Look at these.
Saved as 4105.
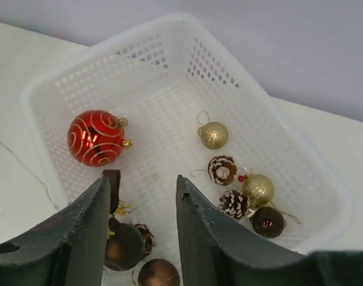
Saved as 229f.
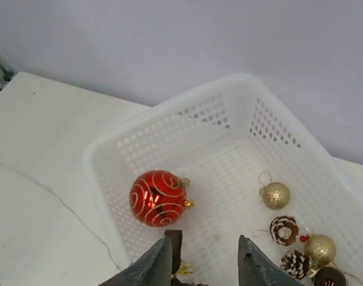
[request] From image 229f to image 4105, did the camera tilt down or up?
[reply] down
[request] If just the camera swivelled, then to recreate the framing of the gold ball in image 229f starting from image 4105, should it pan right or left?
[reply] left
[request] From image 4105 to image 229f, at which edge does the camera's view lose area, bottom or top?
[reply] bottom
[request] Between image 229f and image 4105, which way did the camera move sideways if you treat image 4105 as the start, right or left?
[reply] left
